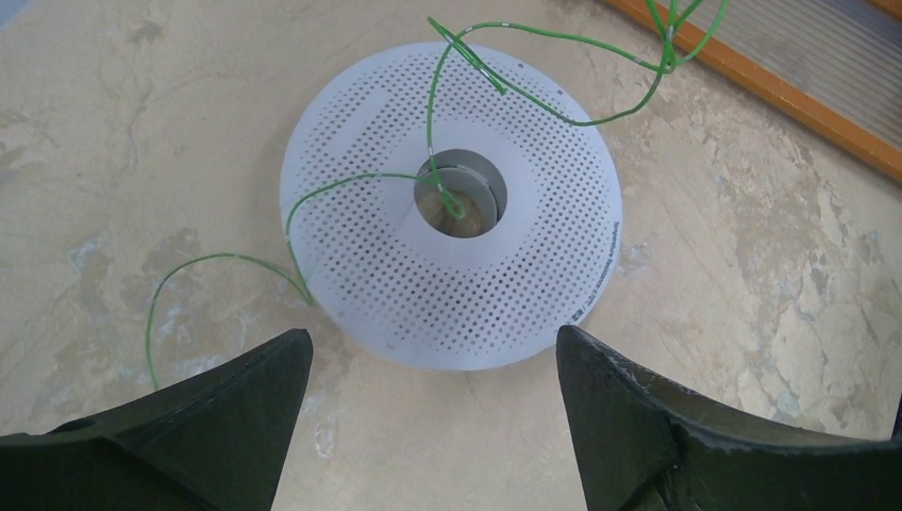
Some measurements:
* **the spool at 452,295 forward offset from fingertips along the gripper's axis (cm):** 7
